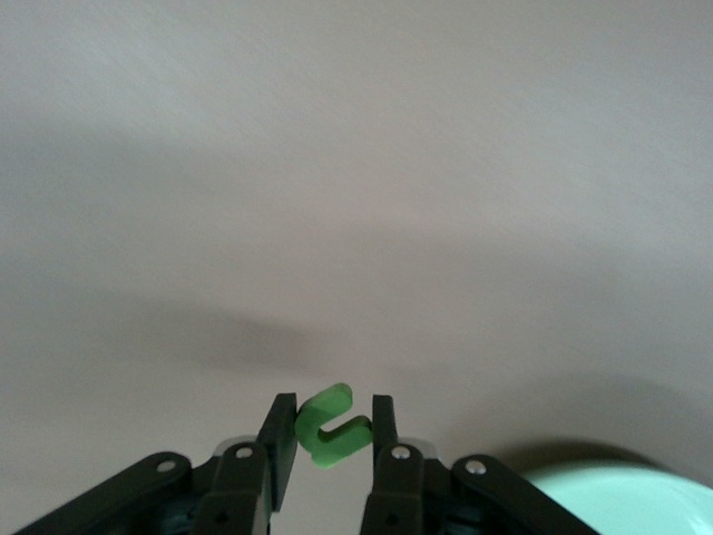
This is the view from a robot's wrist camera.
### How far back from the lens is the surface at (210, 368)? [cm] Answer in JSON.
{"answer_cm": 22.8}

### What is the distance between the camera and the surface at (640, 28)? [cm] Answer in JSON.
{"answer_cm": 18.9}

### How far away from the viewer does the surface at (666, 219) sit? [cm] Answer in JSON.
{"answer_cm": 20.7}

### How far does the camera sit from the surface at (46, 239)? [cm] Answer in JSON.
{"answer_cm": 21.3}

### What's the camera's distance to the surface at (641, 398)? [cm] Answer in JSON.
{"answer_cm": 22.8}

### Between the surface at (235, 258) and the surface at (210, 368), how far is it? [cm] Answer in JSON.
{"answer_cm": 6.2}

